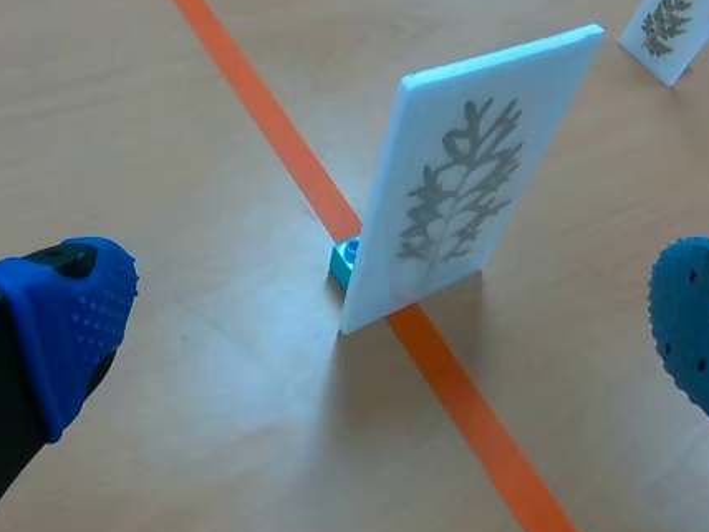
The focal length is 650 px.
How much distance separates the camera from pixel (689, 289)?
10.1 cm
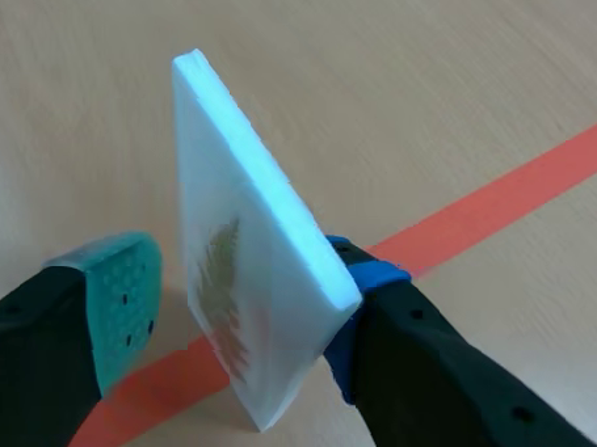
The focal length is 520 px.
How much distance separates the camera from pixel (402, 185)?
23.3 cm
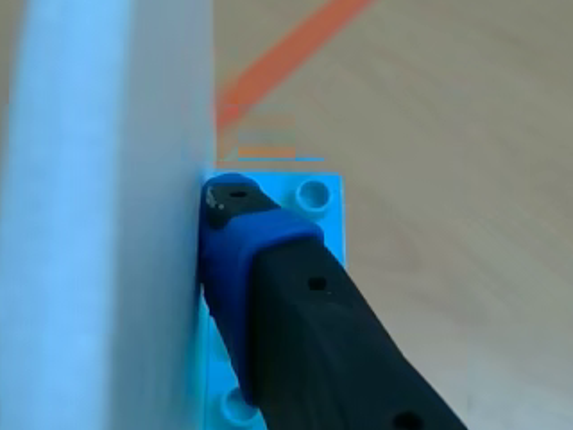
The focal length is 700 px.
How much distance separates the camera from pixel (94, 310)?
6.8 cm
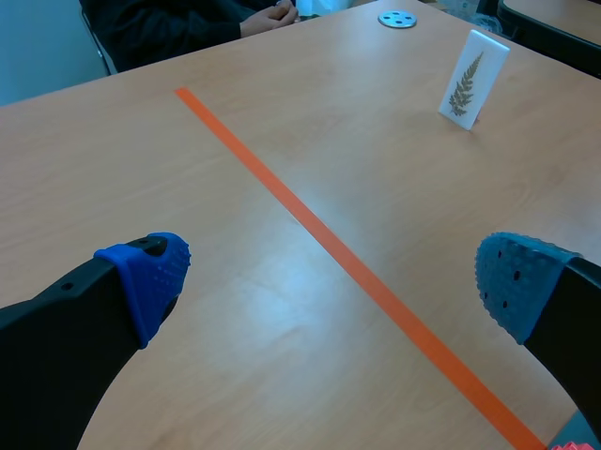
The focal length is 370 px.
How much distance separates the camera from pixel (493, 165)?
46.4 cm
